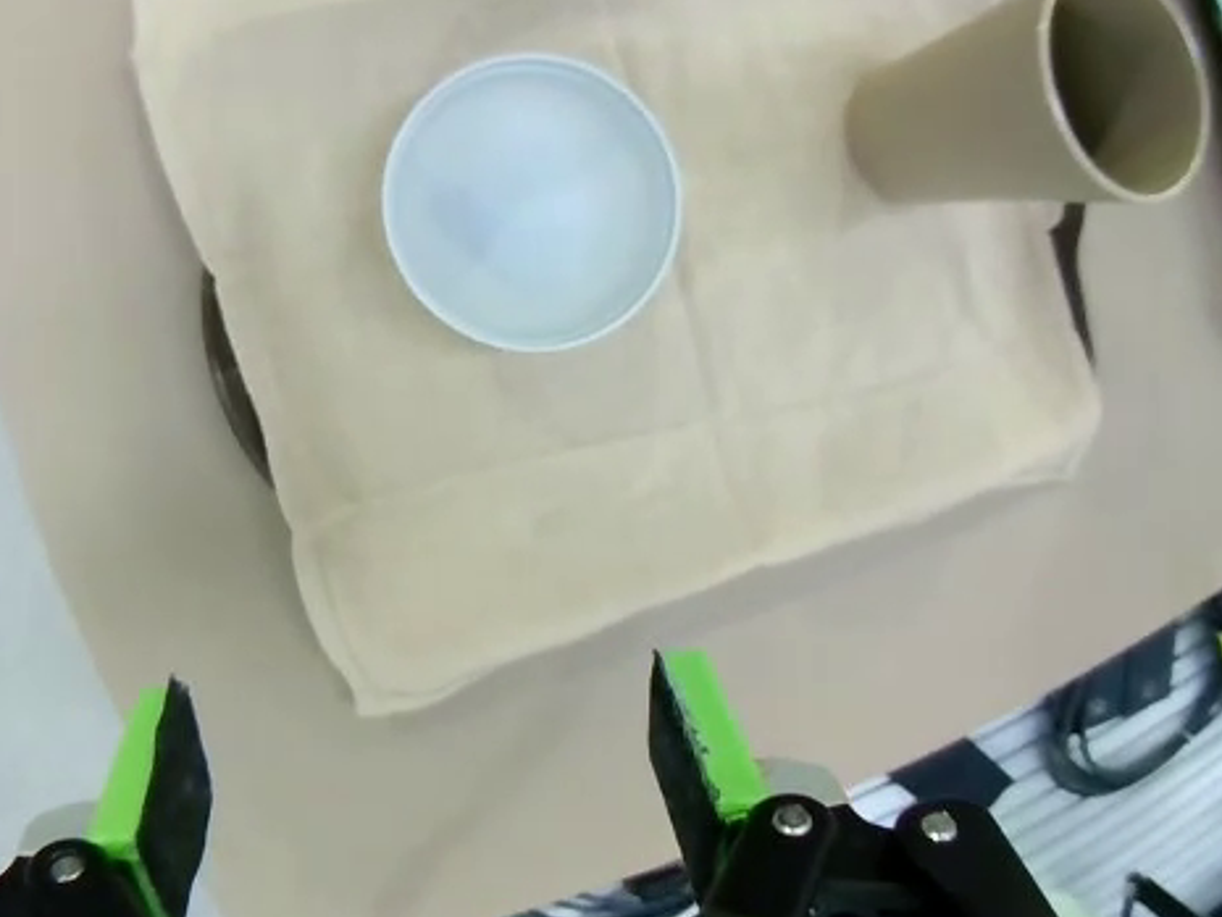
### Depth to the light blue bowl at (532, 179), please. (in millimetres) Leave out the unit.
397

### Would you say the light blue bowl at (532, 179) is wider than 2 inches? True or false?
True.

